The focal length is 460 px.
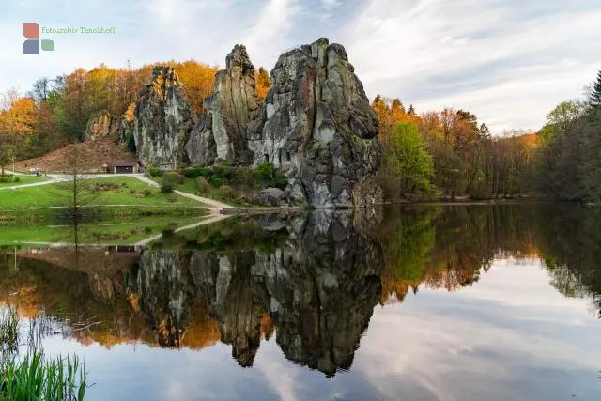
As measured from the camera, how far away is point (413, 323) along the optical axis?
13.8 metres

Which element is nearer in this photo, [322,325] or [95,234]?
[322,325]

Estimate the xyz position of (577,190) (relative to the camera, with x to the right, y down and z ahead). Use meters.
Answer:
(41.36, -1.54, 68.44)

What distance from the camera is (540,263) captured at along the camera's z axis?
23016 millimetres

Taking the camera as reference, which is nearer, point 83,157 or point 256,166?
point 83,157

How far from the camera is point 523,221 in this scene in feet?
147

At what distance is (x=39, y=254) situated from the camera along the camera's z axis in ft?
90.0

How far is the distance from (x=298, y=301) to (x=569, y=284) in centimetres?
1097

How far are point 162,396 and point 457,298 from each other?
450 inches

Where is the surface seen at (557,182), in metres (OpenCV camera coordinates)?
(41.14, -2.86, 73.56)

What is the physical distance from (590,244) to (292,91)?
180 feet

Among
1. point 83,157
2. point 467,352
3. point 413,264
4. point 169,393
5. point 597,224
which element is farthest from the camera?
point 83,157

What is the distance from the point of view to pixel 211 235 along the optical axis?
35.7 m

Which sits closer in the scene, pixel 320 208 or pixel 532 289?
pixel 532 289

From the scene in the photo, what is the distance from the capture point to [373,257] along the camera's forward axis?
25031mm

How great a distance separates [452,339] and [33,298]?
15.1 meters

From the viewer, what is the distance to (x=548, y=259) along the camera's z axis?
23750 mm

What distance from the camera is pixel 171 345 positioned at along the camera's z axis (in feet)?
41.2

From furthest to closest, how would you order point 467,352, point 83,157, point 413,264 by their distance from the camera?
point 83,157 → point 413,264 → point 467,352

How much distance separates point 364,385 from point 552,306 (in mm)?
9526

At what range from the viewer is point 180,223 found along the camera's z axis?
47656mm

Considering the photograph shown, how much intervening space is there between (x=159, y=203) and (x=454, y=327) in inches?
1975

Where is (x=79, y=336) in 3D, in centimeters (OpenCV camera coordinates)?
(-628, 386, 1303)
